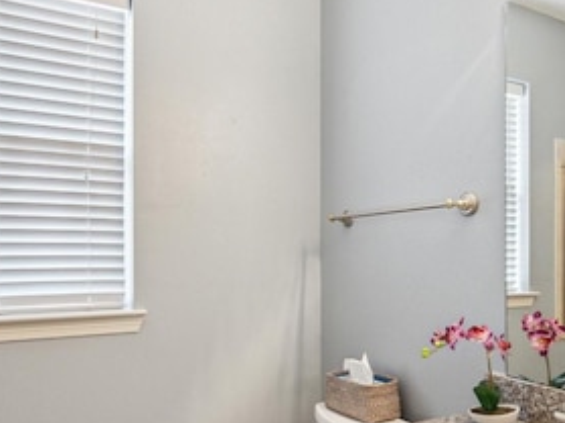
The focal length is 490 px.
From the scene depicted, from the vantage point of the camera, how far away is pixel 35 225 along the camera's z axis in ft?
5.12

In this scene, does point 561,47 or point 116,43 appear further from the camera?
point 116,43

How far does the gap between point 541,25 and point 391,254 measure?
764 millimetres

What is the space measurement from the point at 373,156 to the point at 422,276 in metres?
0.47

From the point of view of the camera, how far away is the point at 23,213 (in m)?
1.54

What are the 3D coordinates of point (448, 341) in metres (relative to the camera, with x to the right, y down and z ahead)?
(0.43, 0.35, 1.27)

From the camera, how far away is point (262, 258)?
1924 mm

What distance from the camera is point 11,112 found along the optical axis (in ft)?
5.14

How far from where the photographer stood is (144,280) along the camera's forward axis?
169cm

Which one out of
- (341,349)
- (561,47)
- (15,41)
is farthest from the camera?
(341,349)

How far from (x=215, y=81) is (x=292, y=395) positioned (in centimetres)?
127

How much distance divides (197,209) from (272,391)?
2.55 ft

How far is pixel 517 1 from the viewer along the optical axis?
133cm

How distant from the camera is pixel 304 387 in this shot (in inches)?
77.5

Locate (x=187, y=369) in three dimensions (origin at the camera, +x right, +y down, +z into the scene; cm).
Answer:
(-35, 59, 173)

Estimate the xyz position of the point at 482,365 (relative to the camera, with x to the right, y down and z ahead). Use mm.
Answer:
(542, 427, 1330)

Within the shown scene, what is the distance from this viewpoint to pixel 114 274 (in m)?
1.68

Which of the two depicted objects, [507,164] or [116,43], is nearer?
[507,164]

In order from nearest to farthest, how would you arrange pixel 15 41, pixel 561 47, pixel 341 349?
1. pixel 561 47
2. pixel 15 41
3. pixel 341 349

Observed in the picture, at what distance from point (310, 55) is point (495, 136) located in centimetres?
98

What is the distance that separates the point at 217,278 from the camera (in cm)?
182

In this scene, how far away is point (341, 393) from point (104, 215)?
101 centimetres
